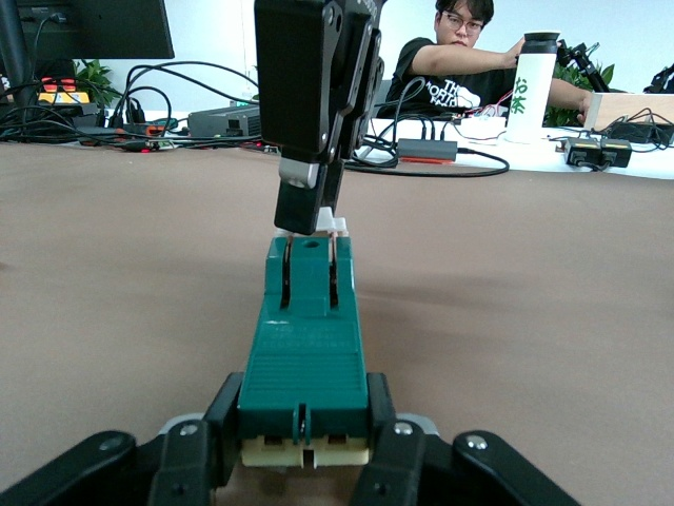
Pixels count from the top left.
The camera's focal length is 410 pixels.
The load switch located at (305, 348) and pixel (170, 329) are 4.0 inches apart.
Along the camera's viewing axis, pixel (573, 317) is 9.4 inches out.
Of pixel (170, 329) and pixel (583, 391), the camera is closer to pixel (583, 391).
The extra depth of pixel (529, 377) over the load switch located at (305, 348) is 1.2 inches.
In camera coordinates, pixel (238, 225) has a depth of 14.6 inches.
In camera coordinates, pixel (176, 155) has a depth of 25.6 inches.
